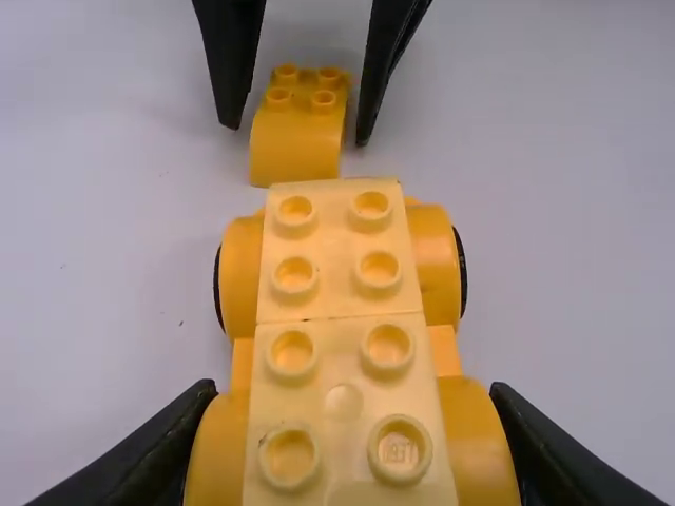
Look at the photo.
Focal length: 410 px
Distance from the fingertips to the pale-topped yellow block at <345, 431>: 2.7 cm.
